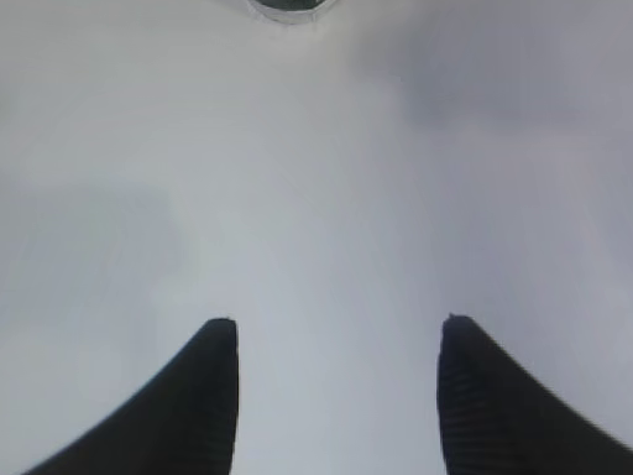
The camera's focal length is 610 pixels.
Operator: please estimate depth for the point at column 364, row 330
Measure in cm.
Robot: Close to 31.5cm.
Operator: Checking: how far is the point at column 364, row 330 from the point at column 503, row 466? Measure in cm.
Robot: approx 23.0cm
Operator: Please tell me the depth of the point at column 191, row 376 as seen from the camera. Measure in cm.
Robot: 9.5cm, roughly.
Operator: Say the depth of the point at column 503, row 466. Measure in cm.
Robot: It's roughly 8.5cm from the lens.
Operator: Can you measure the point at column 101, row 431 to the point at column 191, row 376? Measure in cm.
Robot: roughly 1.6cm
